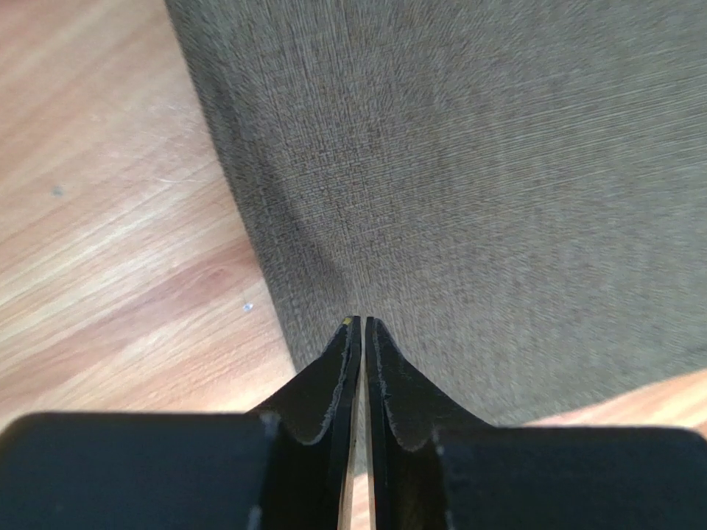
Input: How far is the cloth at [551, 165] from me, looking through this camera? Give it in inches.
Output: roughly 6.1in
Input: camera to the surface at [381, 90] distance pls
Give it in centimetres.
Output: roughly 13.5cm
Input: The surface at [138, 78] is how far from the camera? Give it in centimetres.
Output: roughly 12.5cm
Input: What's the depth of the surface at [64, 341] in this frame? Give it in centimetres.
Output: roughly 15.7cm
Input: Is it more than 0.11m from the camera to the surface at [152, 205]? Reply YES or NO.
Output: YES
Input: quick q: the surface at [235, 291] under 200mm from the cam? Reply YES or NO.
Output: YES
